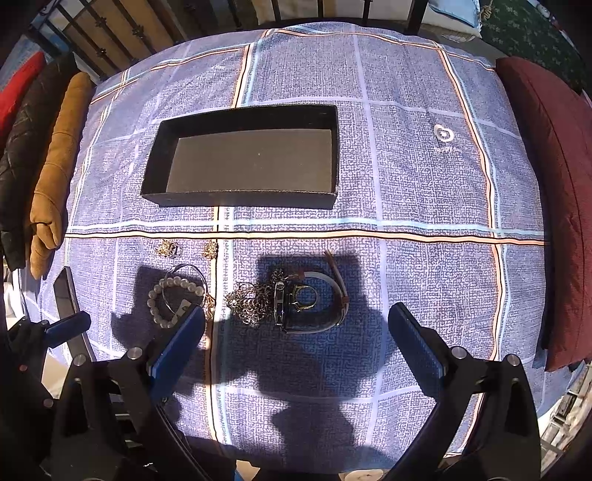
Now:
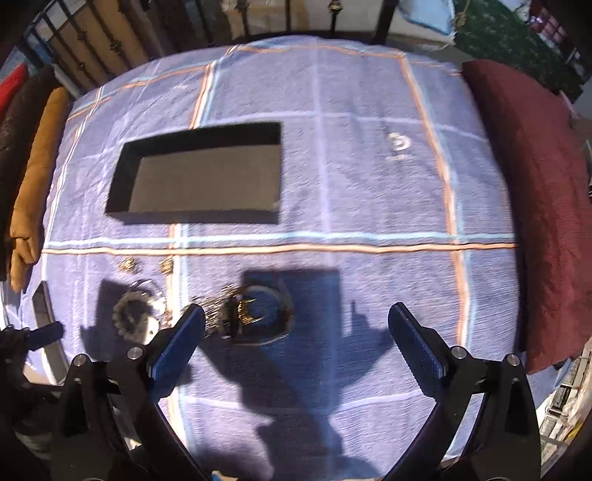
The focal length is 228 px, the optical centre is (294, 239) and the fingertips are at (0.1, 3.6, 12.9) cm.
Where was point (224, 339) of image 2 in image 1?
[273, 327]
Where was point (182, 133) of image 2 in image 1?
[226, 111]
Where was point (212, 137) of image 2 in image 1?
[259, 117]
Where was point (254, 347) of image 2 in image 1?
[305, 335]
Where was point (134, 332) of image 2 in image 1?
[171, 320]
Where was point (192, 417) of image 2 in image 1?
[231, 407]
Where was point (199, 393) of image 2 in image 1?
[241, 383]
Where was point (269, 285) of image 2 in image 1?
[322, 271]
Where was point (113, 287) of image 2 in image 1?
[147, 272]
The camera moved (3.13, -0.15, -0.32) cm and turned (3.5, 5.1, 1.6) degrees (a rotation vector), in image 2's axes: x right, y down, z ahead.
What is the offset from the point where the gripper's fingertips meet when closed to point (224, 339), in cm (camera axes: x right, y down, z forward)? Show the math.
In image 1: (273, 327)
Lens distortion: too large to triangulate
Depth ≈ 19.5 cm
Right of the camera ≈ -6.8 cm
Down from the camera ≈ 9.6 cm
Offset = (right, down, depth) − fingertips = (-6.8, 9.6, 19.5) − (0.1, 3.6, 12.9) = (-6.9, 6.0, 6.6) cm
Would closing now pinch that exact spot? no
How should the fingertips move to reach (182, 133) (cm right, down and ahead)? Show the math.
In image 1: (226, 111)
Lens distortion: too large to triangulate
Depth ≈ 20.7 cm
Right of the camera ≈ -12.2 cm
Down from the camera ≈ -11.6 cm
Offset = (right, down, depth) − fingertips = (-12.2, -11.6, 20.7) − (0.1, 3.6, 12.9) = (-12.3, -15.2, 7.8) cm
Would closing now pinch that exact spot? no
